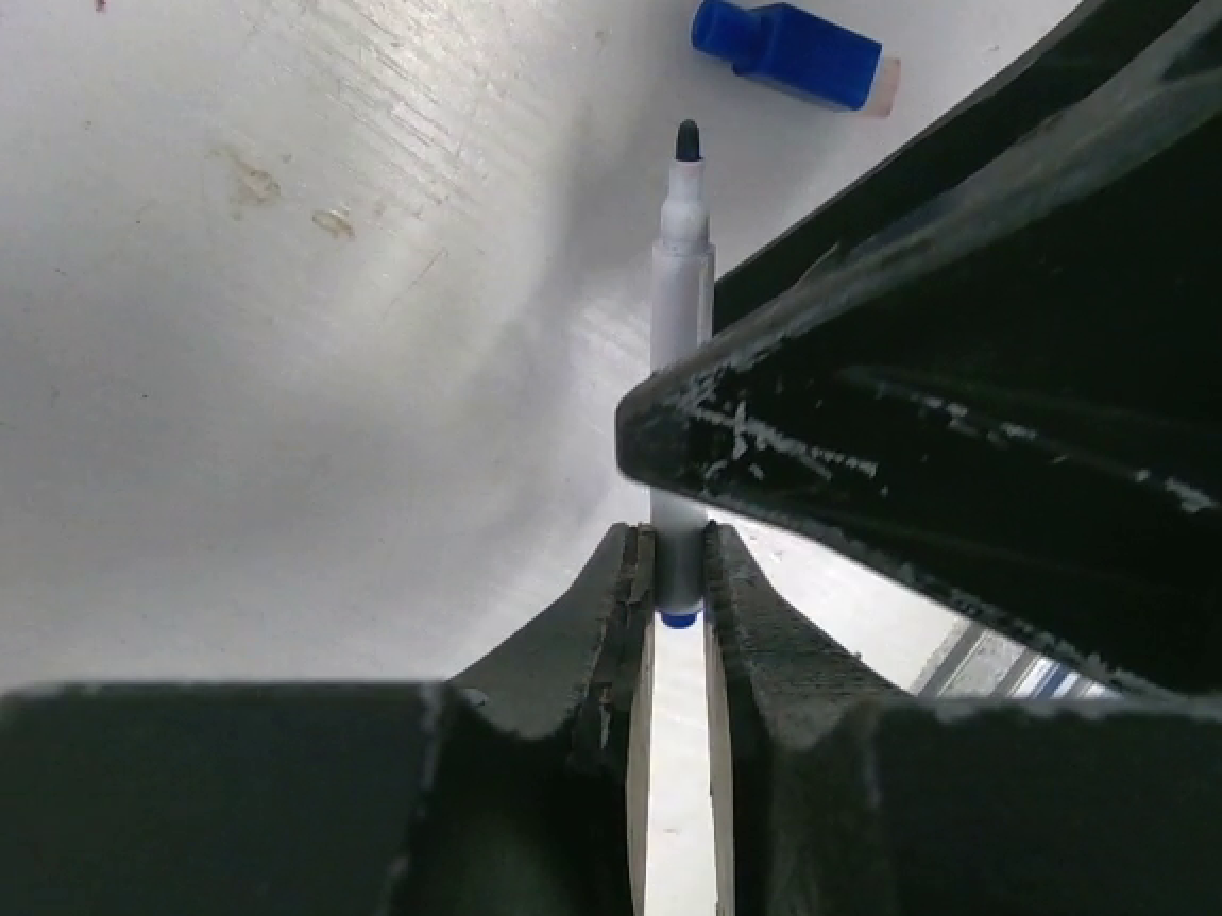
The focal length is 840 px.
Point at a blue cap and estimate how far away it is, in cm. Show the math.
Location: (725, 30)
Edges: (696, 19), (761, 45)
Size in pixels = sqrt((761 - 696)**2 + (45 - 19)**2) = 70 px
Real size ~ 1.2 cm
Depth = focal length * real size / size in pixels = 840 * 1.2 / 70 = 14.4 cm
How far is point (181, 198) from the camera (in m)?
0.123
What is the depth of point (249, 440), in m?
0.139
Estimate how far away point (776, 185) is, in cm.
16.4
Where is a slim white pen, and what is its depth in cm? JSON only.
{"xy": [683, 253], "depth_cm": 11.4}
